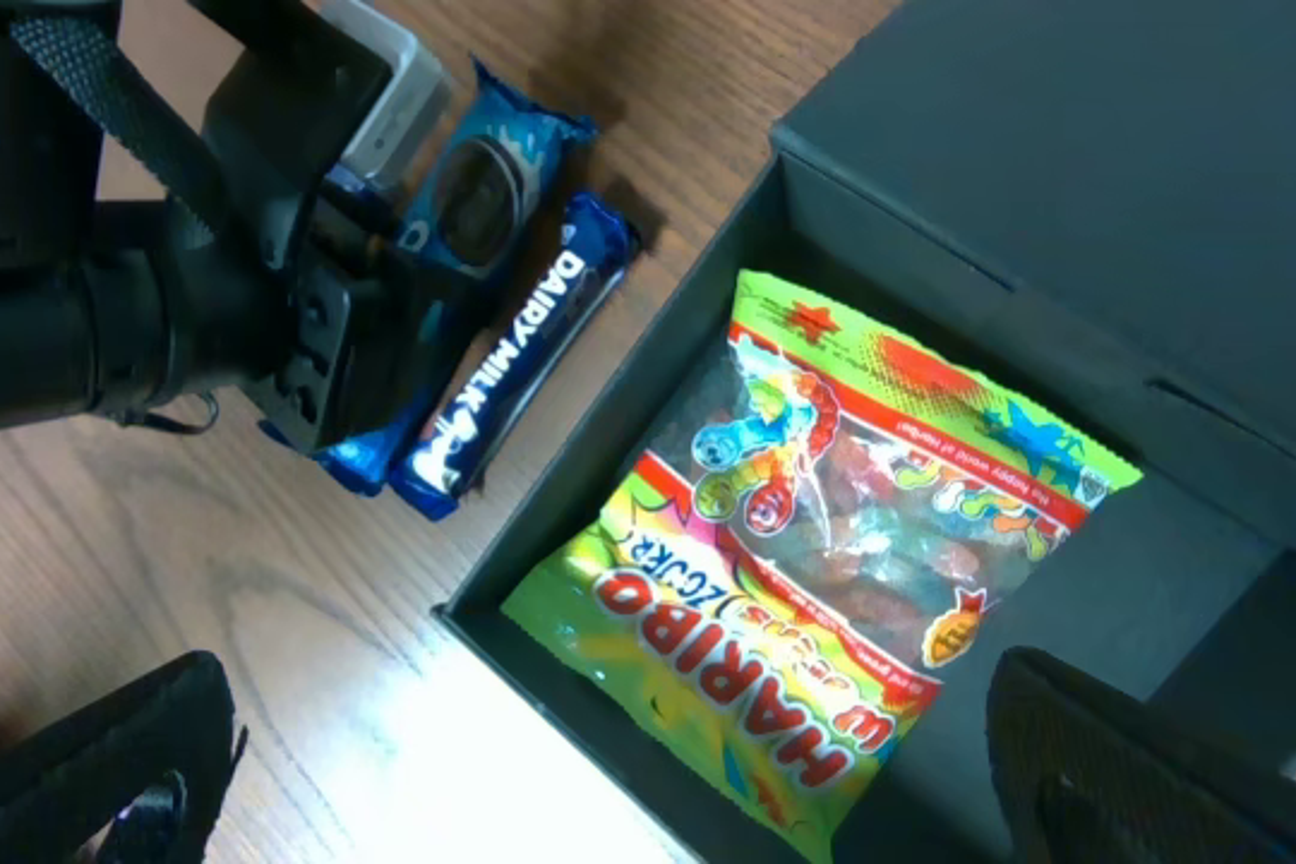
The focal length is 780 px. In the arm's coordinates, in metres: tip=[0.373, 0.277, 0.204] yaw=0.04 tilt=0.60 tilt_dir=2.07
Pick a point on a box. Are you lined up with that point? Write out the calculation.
Box: at (1006, 193)
Going straight down, the gripper lands at: (753, 581)
Gap right in the image: about 0.076 m
Gap up in the image: about 0.113 m
Image right, in the arm's axes = (cos(yaw), sin(yaw)) = (cos(0.04), sin(0.04)) = (0.999, 0.040)
Image up, in the arm's axes = (-sin(yaw), cos(yaw)) = (-0.040, 0.999)
Move = gap right * image right + gap up * image up = 0.076 * (0.999, 0.040) + 0.113 * (-0.040, 0.999) = (0.071, 0.116) m
New position = tip + move = (0.373, 0.277) + (0.071, 0.116) = (0.444, 0.393) m
Length of the move = sqrt(0.071^2 + 0.116^2) = 0.136 m
Lined up (within 0.02 m)? 0.136 >= 0.02, so no
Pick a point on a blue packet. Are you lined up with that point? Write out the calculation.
Blue packet: at (438, 471)
Going straight down, the gripper lands at: (753, 581)
Gap right in the image: about -0.126 m
Gap up in the image: about 0.039 m
Image right, in the arm's axes = (cos(yaw), sin(yaw)) = (cos(0.04), sin(0.04)) = (0.999, 0.040)
Image up, in the arm's axes = (-sin(yaw), cos(yaw)) = (-0.040, 0.999)
Move = gap right * image right + gap up * image up = -0.126 * (0.999, 0.040) + 0.039 * (-0.040, 0.999) = (-0.127, 0.034) m
New position = tip + move = (0.373, 0.277) + (-0.127, 0.034) = (0.246, 0.311) m
Length of the move = sqrt((-0.127)^2 + 0.034^2) = 0.131 m
Lined up (within 0.02 m)? 0.131 >= 0.02, so no
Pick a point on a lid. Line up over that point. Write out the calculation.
Lid: at (1119, 145)
Going straight down, the gripper lands at: (753, 581)
Gap right in the image: about 0.109 m
Gap up in the image: about 0.131 m
Image right, in the arm's axes = (cos(yaw), sin(yaw)) = (cos(0.04), sin(0.04)) = (0.999, 0.040)
Image up, in the arm's axes = (-sin(yaw), cos(yaw)) = (-0.040, 0.999)
Move = gap right * image right + gap up * image up = 0.109 * (0.999, 0.040) + 0.131 * (-0.040, 0.999) = (0.104, 0.135) m
New position = tip + move = (0.373, 0.277) + (0.104, 0.135) = (0.477, 0.412) m
Length of the move = sqrt(0.104^2 + 0.135^2) = 0.170 m
Lined up already (within 0.02 m)? 0.170 >= 0.02, so no
